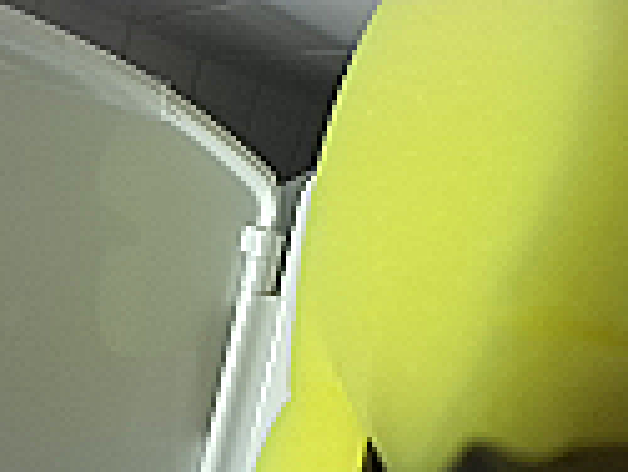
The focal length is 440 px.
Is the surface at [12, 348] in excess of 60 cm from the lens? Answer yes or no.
No
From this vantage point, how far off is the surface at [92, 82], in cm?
24.6 cm
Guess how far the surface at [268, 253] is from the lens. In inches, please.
11.4 in
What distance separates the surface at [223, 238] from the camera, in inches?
11.5 in
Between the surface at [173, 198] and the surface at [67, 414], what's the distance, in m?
0.141 m
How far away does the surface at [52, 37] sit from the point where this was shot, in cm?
23.1 cm
